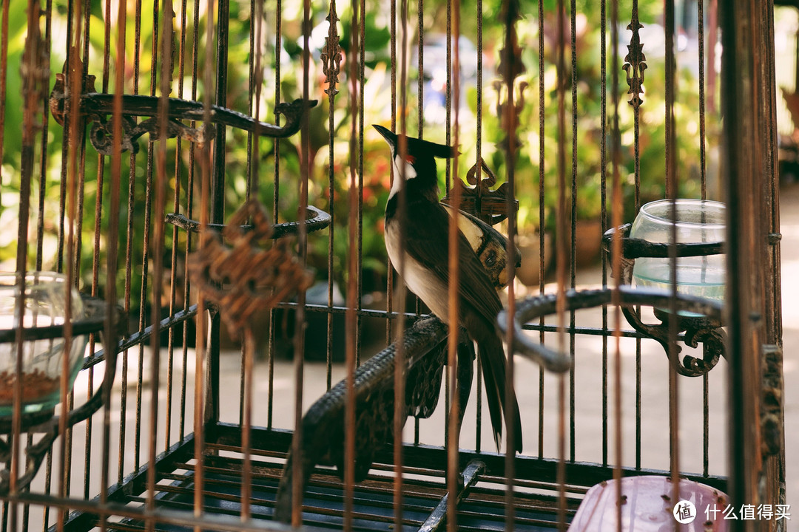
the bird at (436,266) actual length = 8.2 inches
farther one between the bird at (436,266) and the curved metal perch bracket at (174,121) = the bird
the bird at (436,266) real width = 1.8 inches
